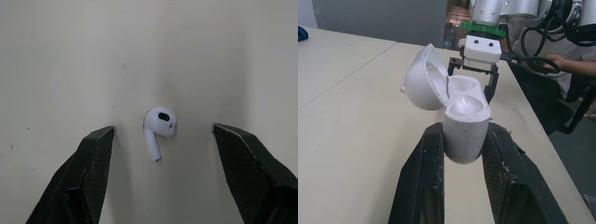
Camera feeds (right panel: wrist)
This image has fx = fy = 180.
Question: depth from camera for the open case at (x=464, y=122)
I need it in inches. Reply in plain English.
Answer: The distance between the lens and the open case at (x=464, y=122) is 2.8 in.

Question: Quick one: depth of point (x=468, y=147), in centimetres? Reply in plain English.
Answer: Point (x=468, y=147) lies at roughly 7.7 cm from the camera.

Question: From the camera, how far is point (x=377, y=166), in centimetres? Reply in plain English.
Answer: Along the camera's viewing axis, point (x=377, y=166) is 19.8 cm out.

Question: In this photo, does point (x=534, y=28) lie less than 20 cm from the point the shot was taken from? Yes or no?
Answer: No.

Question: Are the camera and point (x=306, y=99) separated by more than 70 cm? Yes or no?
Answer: No.

